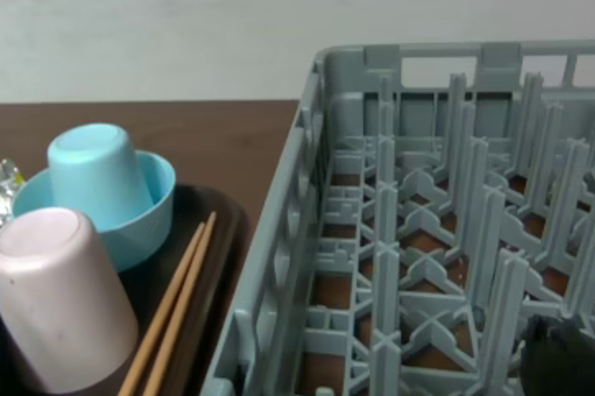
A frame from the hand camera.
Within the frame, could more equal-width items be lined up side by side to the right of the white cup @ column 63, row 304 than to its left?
yes
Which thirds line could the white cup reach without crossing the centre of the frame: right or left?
left
